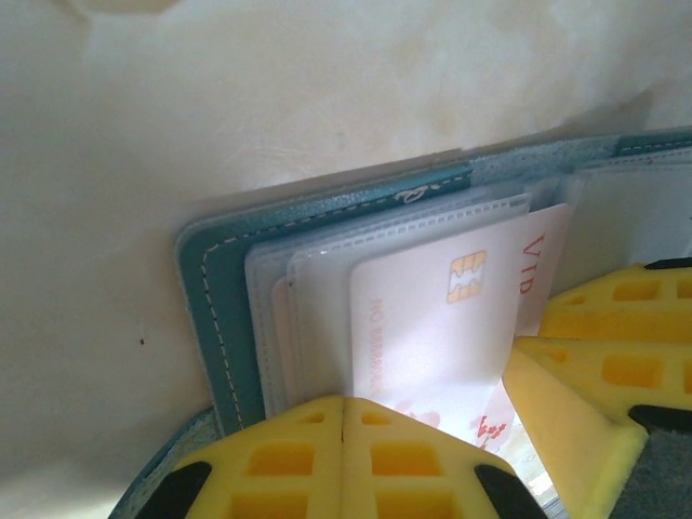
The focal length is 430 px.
**Question:** Is the gripper's aim off the pale chip credit card seen at [433, 314] by no more than 5 centimetres? Write 1 for yes and 0 for no.
**Answer:** 1

**Question:** Along the approach direction, how far must the gripper still advance to reach the pale chip credit card seen at [433, 314]?
**Answer:** 0.7 centimetres more.

